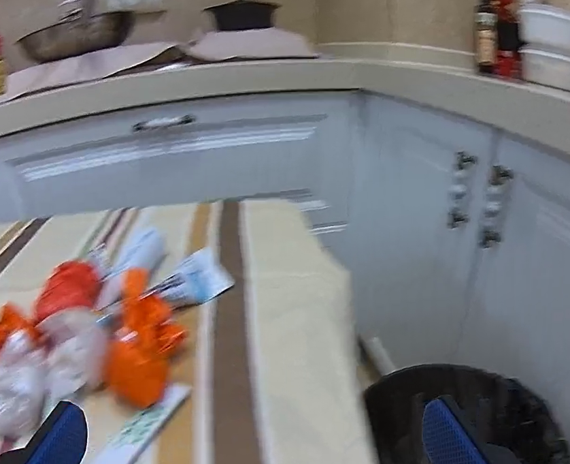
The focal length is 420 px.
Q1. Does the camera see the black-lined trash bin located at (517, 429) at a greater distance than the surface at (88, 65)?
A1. No.

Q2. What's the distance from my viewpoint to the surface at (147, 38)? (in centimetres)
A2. The camera is 116.5 centimetres from the surface at (147, 38).

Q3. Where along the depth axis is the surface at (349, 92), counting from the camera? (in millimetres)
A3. 847 millimetres.

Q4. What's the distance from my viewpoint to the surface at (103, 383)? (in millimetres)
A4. I'd estimate 245 millimetres.

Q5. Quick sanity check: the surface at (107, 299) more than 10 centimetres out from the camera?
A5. Yes.

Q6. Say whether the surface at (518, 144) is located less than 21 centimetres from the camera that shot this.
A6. No.

